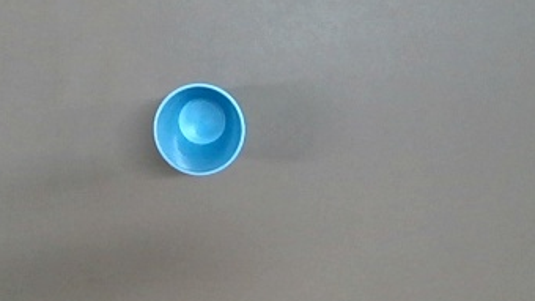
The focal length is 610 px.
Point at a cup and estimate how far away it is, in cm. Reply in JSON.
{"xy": [197, 130], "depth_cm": 59.8}
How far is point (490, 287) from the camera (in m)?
0.64
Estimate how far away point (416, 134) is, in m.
0.62
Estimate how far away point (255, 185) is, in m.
0.63
